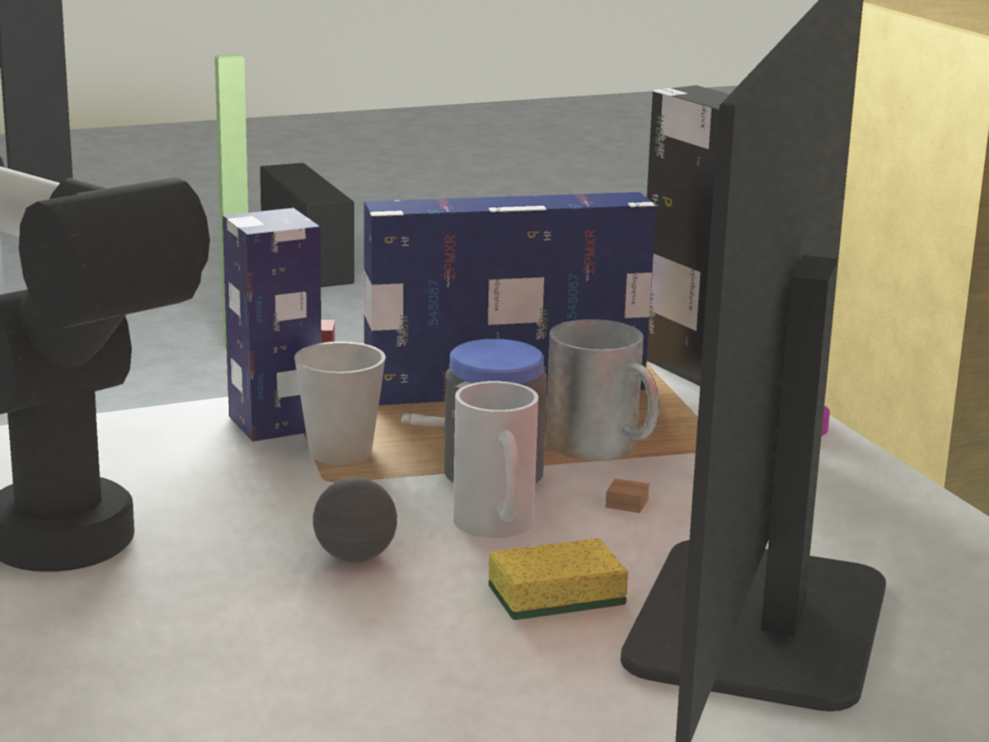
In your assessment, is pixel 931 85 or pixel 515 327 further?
pixel 931 85

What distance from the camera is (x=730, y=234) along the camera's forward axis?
932 millimetres

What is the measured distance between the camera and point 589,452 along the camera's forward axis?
1602mm

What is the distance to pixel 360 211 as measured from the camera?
5065 mm

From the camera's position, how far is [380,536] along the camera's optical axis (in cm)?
137.7

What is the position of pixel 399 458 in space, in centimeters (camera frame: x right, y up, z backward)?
(-8.6, -7.9, -159.8)

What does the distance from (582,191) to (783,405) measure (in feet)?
13.571

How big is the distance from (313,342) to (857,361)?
1572mm

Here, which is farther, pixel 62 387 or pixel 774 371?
pixel 62 387

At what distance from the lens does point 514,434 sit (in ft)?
4.668

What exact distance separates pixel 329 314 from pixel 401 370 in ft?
8.278

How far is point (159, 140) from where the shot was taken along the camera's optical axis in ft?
19.067

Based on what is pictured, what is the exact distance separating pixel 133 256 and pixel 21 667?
298 millimetres

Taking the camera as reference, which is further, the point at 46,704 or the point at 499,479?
the point at 499,479

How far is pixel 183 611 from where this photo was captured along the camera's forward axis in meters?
1.323

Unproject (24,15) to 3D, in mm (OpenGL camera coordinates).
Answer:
(-1217, 921, -4599)

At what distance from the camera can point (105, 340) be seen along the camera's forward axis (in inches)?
52.47
